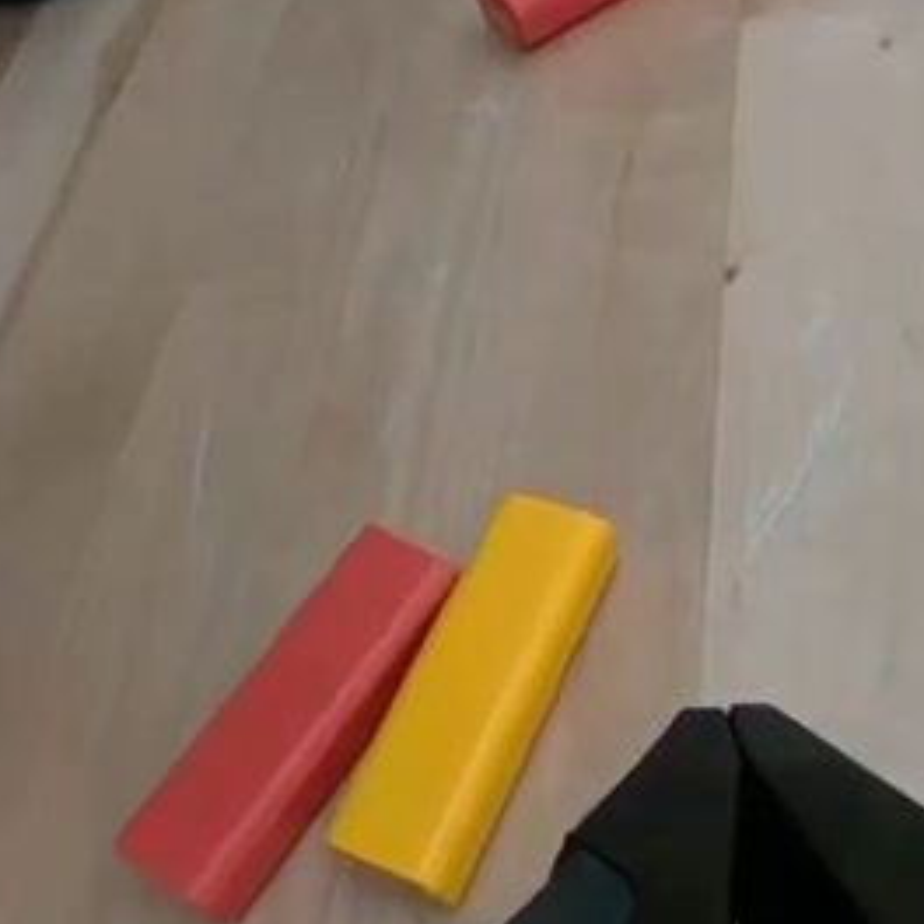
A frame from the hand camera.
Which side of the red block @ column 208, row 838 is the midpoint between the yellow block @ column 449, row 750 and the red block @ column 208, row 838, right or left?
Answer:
Right
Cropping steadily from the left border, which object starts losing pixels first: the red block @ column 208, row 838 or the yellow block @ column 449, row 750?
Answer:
The red block
